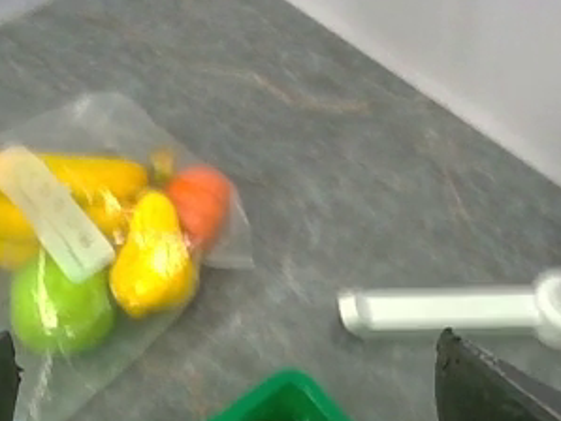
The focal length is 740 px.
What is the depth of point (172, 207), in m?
0.555
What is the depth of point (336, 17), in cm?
81.9
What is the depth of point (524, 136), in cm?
71.7
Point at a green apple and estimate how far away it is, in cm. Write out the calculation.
Position in the image: (63, 316)
Endpoints: (10, 301), (110, 301)
Apparent span = 110 - 10 = 100 px
True span ≈ 7.1 cm
Distance = focal length * true span / apparent span = 740 * 7.1 / 100 = 52.5 cm
